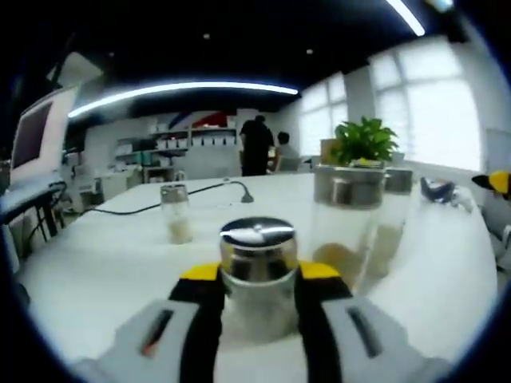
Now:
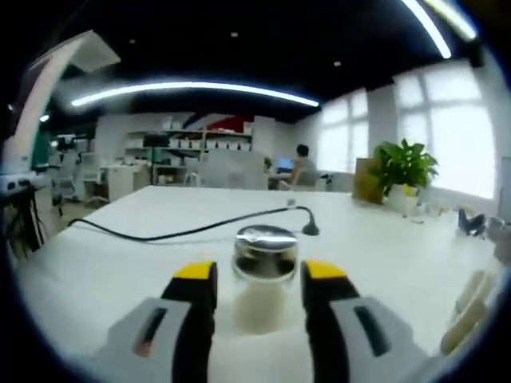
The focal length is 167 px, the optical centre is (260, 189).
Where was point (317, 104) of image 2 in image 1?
[296, 91]
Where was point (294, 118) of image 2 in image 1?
[276, 106]
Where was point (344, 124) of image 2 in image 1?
[323, 109]
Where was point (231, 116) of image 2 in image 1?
[215, 111]
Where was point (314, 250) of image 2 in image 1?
[242, 212]
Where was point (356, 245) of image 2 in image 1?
[282, 208]
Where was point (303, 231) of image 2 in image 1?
[242, 201]
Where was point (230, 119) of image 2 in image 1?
[213, 115]
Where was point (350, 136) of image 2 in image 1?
[330, 120]
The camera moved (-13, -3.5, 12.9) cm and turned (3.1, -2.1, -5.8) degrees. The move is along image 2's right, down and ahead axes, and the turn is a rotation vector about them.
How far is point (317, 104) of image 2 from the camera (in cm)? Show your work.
Match in image 1: (296, 91)
Lens distortion: too large to triangulate
Depth ≈ 343.6 cm
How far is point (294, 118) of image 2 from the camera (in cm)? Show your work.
Match in image 1: (276, 106)
Lens distortion: too large to triangulate
Depth ≈ 525.3 cm
